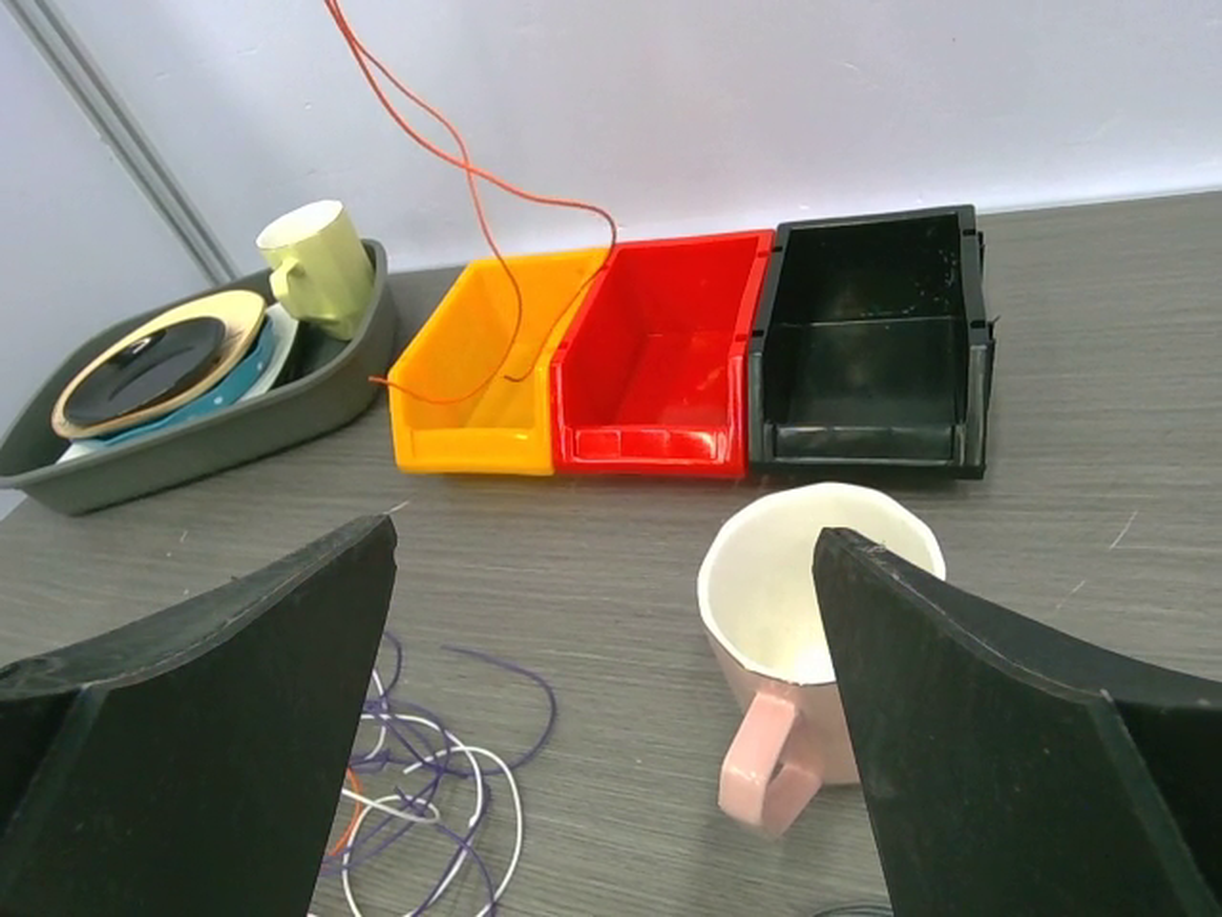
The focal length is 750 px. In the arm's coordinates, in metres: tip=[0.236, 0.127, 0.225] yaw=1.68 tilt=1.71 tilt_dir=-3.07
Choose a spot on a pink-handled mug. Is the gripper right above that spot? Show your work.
Pink-handled mug: pixel (791, 749)
Going straight down, the gripper lands at: (723, 806)
Gap right in the image: about 0.023 m
Gap up in the image: about 0.017 m
Image right, in the arm's axes = (cos(yaw), sin(yaw)) = (cos(1.68), sin(1.68)) = (-0.109, 0.994)
Image up, in the arm's axes = (-sin(yaw), cos(yaw)) = (-0.994, -0.109)
Move = gap right * image right + gap up * image up = 0.023 * (-0.109, 0.994) + 0.017 * (-0.994, -0.109) = (-0.019, 0.021) m
New position = tip + move = (0.236, 0.127) + (-0.019, 0.021) = (0.217, 0.148) m
Length of the move = sqrt((-0.019)^2 + 0.021^2) = 0.028 m
Lined up (within 0.02 m)? 0.028 >= 0.02, so no
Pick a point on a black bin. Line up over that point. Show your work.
Black bin: pixel (871, 335)
Going straight down, the gripper lands at: (723, 806)
Gap right in the image: about 0.121 m
Gap up in the image: about 0.339 m
Image right, in the arm's axes = (cos(yaw), sin(yaw)) = (cos(1.68), sin(1.68)) = (-0.109, 0.994)
Image up, in the arm's axes = (-sin(yaw), cos(yaw)) = (-0.994, -0.109)
Move = gap right * image right + gap up * image up = 0.121 * (-0.109, 0.994) + 0.339 * (-0.994, -0.109) = (-0.350, 0.083) m
New position = tip + move = (0.236, 0.127) + (-0.350, 0.083) = (-0.114, 0.210) m
Length of the move = sqrt((-0.350)^2 + 0.083^2) = 0.360 m
Lined up before moving (within 0.02 m)? 0.360 >= 0.02, so no
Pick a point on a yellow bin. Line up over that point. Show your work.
Yellow bin: pixel (434, 440)
Going straight down, the gripper lands at: (723, 806)
Gap right in the image: about -0.173 m
Gap up in the image: about 0.276 m
Image right, in the arm's axes = (cos(yaw), sin(yaw)) = (cos(1.68), sin(1.68)) = (-0.109, 0.994)
Image up, in the arm's axes = (-sin(yaw), cos(yaw)) = (-0.994, -0.109)
Move = gap right * image right + gap up * image up = -0.173 * (-0.109, 0.994) + 0.276 * (-0.994, -0.109) = (-0.255, -0.202) m
New position = tip + move = (0.236, 0.127) + (-0.255, -0.202) = (-0.019, -0.075) m
Length of the move = sqrt((-0.255)^2 + (-0.202)^2) = 0.325 m
Lined up before moving (within 0.02 m)? 0.325 >= 0.02, so no
